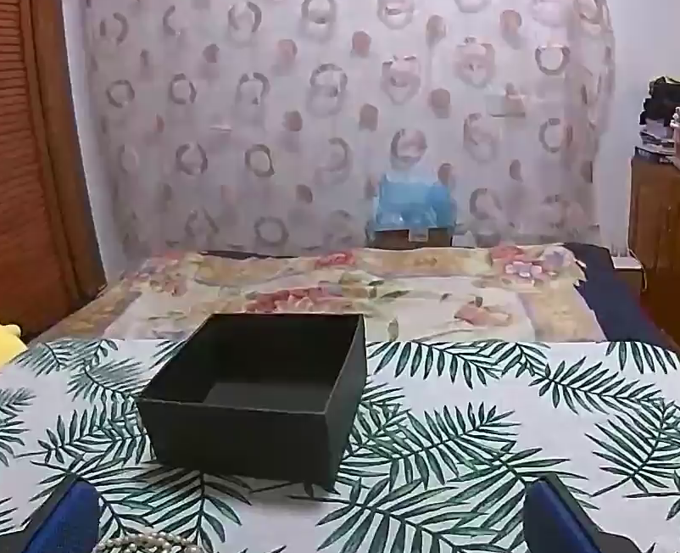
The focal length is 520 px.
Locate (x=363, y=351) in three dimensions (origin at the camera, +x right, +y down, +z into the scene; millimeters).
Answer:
(18, 57, 395)

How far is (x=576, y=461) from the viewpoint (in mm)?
297

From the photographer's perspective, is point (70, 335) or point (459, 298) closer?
point (70, 335)

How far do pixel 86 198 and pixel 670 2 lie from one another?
2856 mm

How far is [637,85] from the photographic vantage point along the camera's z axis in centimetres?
190.5

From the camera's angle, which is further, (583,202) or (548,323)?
(583,202)

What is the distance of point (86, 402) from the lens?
411 mm

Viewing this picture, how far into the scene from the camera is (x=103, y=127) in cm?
224.0

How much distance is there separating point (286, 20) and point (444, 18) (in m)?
0.654

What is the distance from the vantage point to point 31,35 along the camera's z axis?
1206mm

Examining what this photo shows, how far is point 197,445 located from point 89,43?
7.995 feet

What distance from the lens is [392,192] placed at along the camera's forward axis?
7.223 ft

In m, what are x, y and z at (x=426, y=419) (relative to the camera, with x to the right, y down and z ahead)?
(0.062, 0.100, 0.358)

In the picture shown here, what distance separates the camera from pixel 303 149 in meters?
2.195

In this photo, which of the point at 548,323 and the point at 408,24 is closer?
the point at 548,323

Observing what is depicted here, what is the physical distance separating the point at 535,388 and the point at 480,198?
1.888 metres

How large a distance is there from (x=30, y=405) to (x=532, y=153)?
2.078 metres

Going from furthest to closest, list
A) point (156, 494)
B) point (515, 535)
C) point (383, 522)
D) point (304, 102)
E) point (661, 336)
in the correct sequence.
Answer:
point (304, 102) > point (661, 336) > point (156, 494) > point (383, 522) > point (515, 535)

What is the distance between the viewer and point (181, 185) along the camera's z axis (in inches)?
90.40

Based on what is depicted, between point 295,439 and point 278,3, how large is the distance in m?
2.133

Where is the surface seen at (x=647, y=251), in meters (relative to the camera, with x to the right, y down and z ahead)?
(1.290, -0.137, 1.930)

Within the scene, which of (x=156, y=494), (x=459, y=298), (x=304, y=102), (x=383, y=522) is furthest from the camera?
(x=304, y=102)

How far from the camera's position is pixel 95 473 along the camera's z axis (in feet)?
1.061
